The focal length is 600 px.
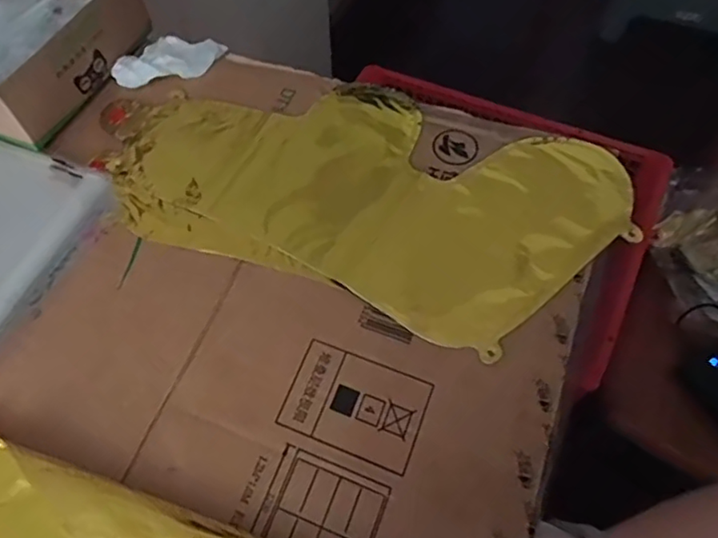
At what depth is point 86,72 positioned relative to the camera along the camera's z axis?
534mm

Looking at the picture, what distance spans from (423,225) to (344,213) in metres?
0.063

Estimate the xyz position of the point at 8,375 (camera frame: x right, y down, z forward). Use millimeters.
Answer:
(-246, 74, 405)

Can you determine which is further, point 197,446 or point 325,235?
point 325,235

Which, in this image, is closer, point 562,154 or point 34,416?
point 34,416

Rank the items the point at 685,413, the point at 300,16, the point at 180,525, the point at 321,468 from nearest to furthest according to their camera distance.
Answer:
the point at 180,525 < the point at 321,468 < the point at 685,413 < the point at 300,16

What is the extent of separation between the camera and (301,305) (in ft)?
1.447

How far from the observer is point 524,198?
1.615 feet

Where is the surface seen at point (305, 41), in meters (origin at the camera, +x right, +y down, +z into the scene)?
(-0.135, -0.557, 1.462)

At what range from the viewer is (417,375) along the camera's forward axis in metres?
0.420

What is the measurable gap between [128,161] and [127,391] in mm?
213

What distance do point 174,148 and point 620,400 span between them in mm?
609

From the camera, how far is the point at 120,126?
52.8cm

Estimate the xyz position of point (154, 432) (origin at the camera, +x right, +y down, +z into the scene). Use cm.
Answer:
(-13.7, 10.9, 39.3)

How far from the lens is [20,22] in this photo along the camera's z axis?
50.6 centimetres

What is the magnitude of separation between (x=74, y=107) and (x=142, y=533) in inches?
14.99

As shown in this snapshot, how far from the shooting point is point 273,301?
0.442m

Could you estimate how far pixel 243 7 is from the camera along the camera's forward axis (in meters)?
1.431

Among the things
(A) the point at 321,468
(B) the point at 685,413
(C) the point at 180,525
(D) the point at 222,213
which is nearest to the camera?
(C) the point at 180,525

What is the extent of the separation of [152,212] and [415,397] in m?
0.256

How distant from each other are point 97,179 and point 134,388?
0.197m

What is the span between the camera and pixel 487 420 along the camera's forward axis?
408 millimetres

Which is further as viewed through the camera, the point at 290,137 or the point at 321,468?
the point at 290,137
